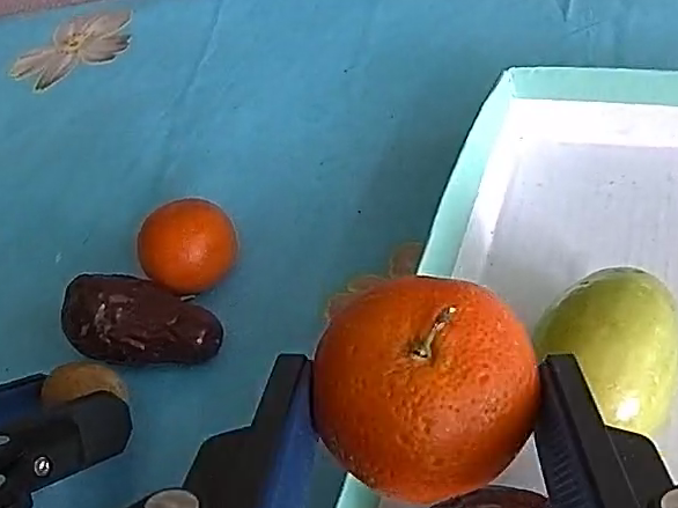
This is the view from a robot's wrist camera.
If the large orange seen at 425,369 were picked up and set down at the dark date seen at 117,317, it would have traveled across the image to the left.
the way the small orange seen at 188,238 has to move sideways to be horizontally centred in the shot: right.
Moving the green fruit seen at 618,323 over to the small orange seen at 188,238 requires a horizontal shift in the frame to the left.
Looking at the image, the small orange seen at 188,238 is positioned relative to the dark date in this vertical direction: up.
